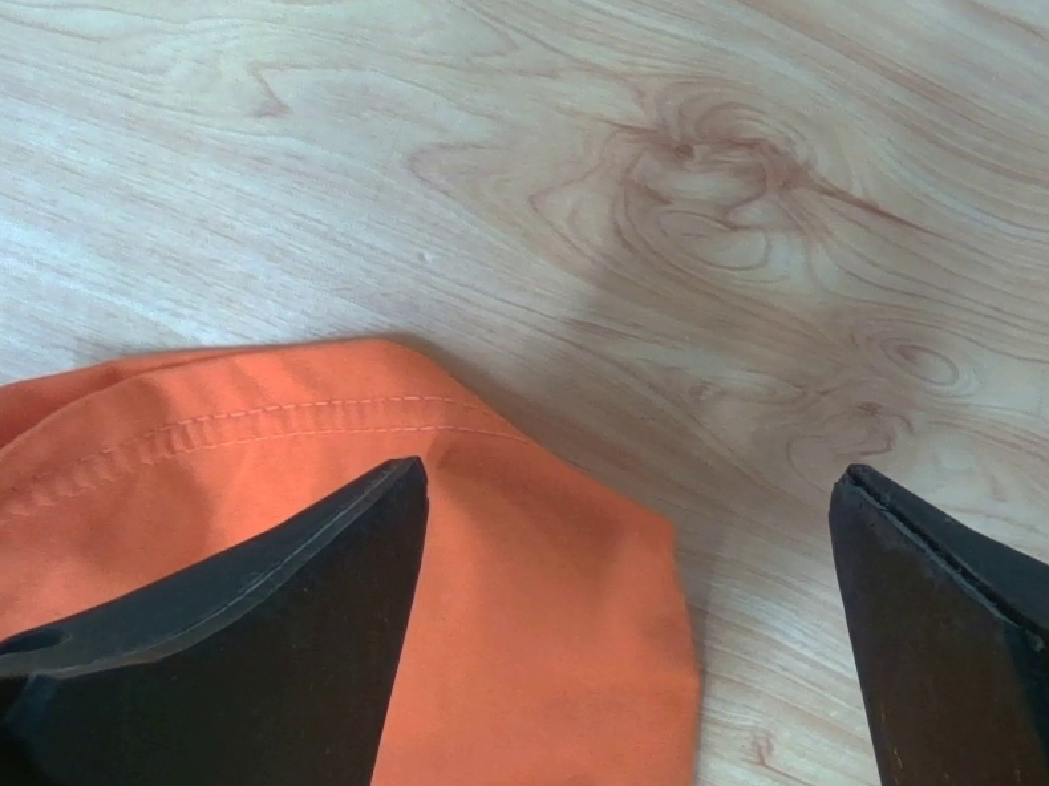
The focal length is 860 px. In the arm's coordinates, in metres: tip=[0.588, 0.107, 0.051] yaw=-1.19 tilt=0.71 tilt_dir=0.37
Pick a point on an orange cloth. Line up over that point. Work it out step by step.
Orange cloth: at (86, 477)
Spot straight below the gripper: (624, 447)
Error right in the picture: about -0.110 m
Error up in the picture: about -0.005 m
Picture right, in the arm's axes = (cos(yaw), sin(yaw)) = (cos(-1.19), sin(-1.19)) = (0.372, -0.928)
Picture up, in the arm's axes = (-sin(yaw), cos(yaw)) = (0.928, 0.372)
Move = error right * picture right + error up * picture up = -0.110 * (0.372, -0.928) + (-0.005) * (0.928, 0.372) = (-0.046, 0.100) m
Target = tip + move = (0.588, 0.107) + (-0.046, 0.100) = (0.542, 0.207) m
Distance to move = sqrt((-0.046)^2 + 0.100^2) = 0.110 m
Already lined up (within 0.02 m)? 0.110 >= 0.02, so no
